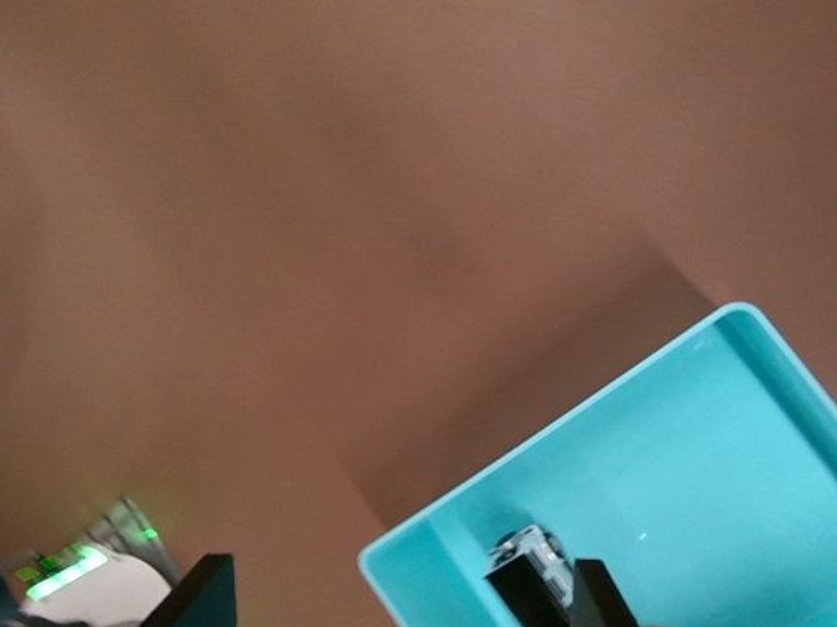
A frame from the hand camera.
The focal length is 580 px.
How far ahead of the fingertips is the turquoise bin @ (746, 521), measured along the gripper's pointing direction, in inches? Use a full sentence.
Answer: Measured along the approach axis, the fingertips are short of the turquoise bin @ (746, 521) by 9.9 in.
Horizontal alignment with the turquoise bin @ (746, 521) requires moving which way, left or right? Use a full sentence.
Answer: Relative to my fingers, the turquoise bin @ (746, 521) is on my right.
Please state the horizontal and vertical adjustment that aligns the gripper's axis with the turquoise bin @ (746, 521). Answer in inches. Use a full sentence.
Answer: In the tool frame, pointing the fingers straight at the turquoise bin @ (746, 521) calls for a shift of 9.3 in right and 3.5 in down.
